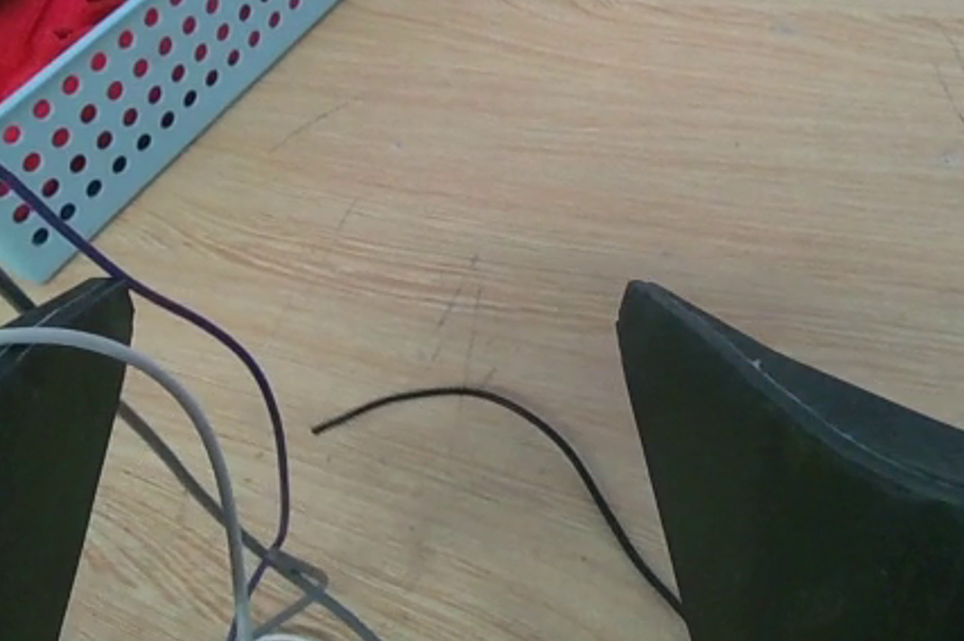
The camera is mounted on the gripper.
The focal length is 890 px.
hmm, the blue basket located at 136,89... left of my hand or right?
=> left
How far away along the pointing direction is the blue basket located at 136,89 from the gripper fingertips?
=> approx. 19 centimetres
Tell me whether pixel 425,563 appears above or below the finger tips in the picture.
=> below
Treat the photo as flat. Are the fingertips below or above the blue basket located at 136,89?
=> below
